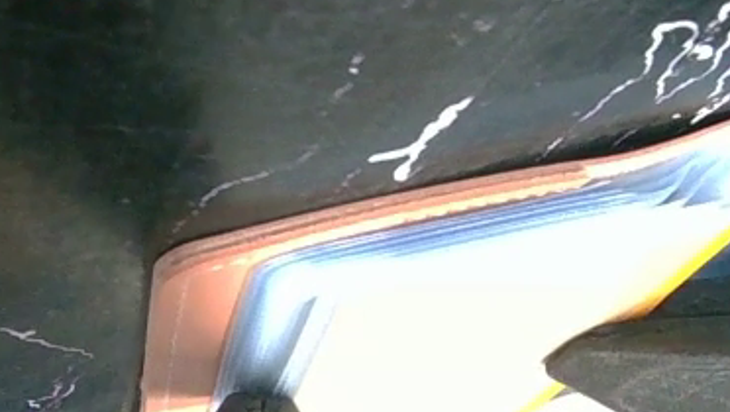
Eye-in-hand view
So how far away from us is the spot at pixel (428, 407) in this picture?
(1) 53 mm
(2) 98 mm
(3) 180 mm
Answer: 3
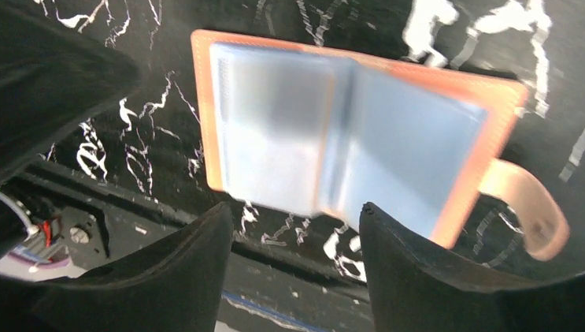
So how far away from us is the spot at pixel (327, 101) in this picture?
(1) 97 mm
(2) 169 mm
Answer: 2
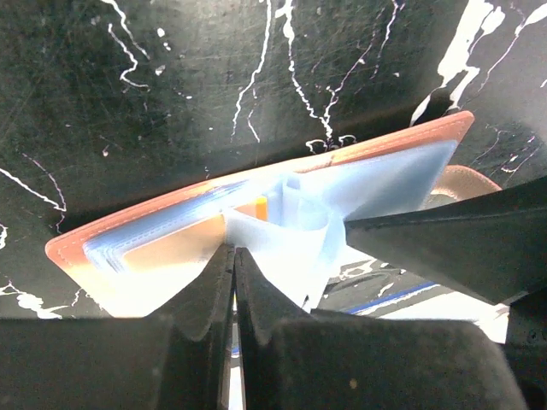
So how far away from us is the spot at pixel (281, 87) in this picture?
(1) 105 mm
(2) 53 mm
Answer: 1
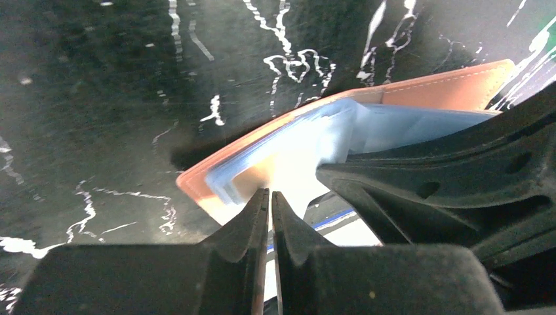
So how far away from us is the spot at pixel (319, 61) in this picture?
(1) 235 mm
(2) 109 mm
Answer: 2
